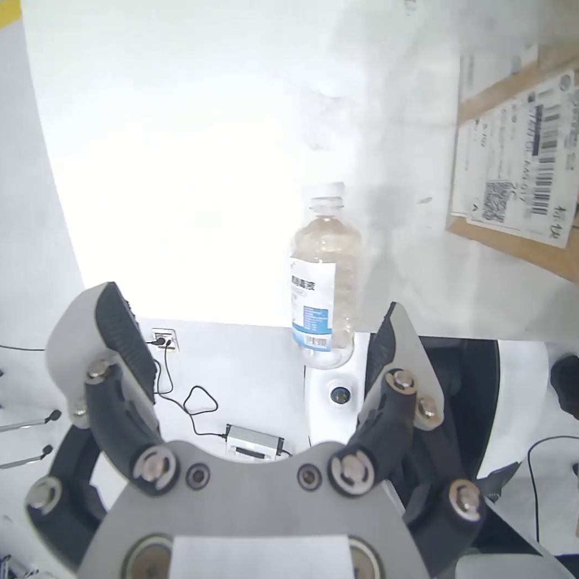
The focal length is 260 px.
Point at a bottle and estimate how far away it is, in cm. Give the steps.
Position in the image: (327, 248)
Endpoints: (317, 368), (330, 183)
Span in pixels = √((330 - 317)² + (368 - 183)²) = 185 px
Real span ≈ 17.6 cm
Distance = focal length · real span / span in pixels = 260 · 17.6 / 185 = 24.7 cm
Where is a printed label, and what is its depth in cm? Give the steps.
Position in the image: (312, 280)
Endpoints: (291, 304), (332, 305)
Span in pixels = √((332 - 291)² + (305 - 304)²) = 41 px
Real span ≈ 4.1 cm
Distance = focal length · real span / span in pixels = 260 · 4.1 / 41 = 26.0 cm
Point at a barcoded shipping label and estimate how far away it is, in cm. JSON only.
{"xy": [520, 159], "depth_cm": 14.3}
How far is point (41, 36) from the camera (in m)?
0.265
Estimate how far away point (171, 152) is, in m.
0.284
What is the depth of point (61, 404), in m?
1.461
